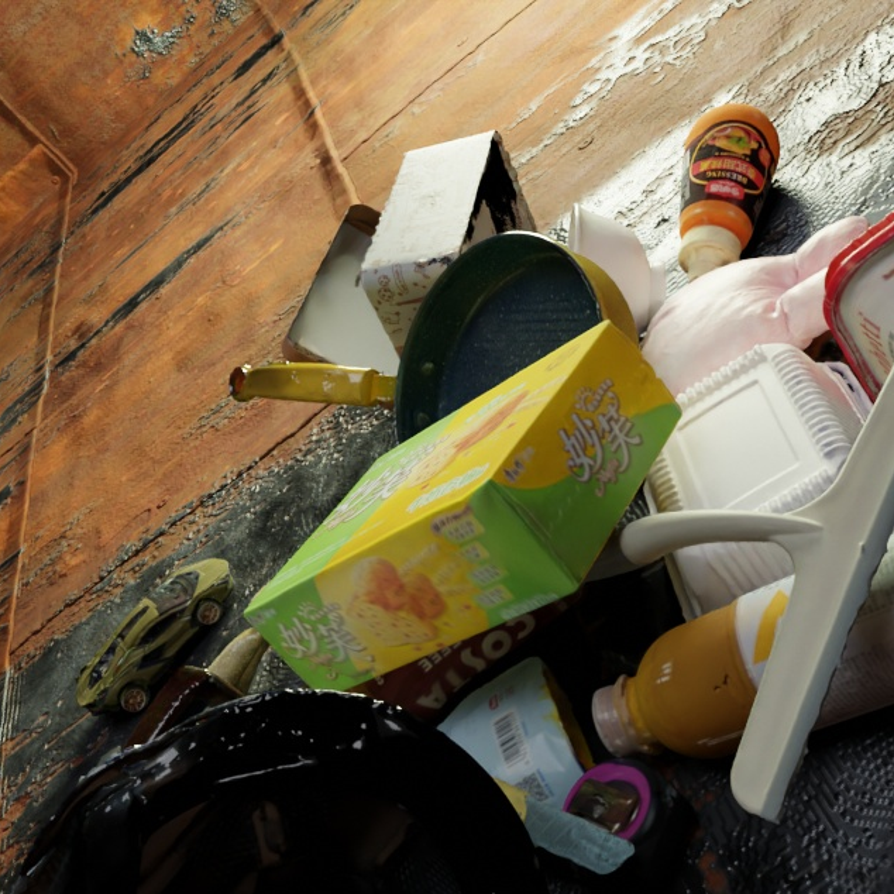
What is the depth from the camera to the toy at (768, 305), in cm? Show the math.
Edges: (657, 312), (868, 228)
Actual span parallel to the image plane ≈ 13.7 cm
Span in the image = √((868 − 657)² + (312 − 228)²) = 227 px
Focal length ≈ 1290 px
Distance from the camera = focal length × actual span ÷ span in the image = 1290 × 13.7 ÷ 227 = 77.9 cm
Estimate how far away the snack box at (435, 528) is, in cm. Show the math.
Edges: (269, 647), (676, 403)
Actual span parallel to the image plane ≈ 25.3 cm
Span in the image = √((676 − 269)² + (647 − 403)²) = 475 px
Distance from the camera = focal length × actual span ÷ span in the image = 1290 × 25.3 ÷ 475 = 68.7 cm
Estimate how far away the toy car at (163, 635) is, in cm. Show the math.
Edges: (223, 558), (90, 712)
Actual span parallel to the image plane ≈ 16.0 cm
Span in the image = √((223 − 90)² + (712 − 558)²) = 203 px
Distance from the camera = focal length × actual span ÷ span in the image = 1290 × 16.0 ÷ 203 = 101.7 cm
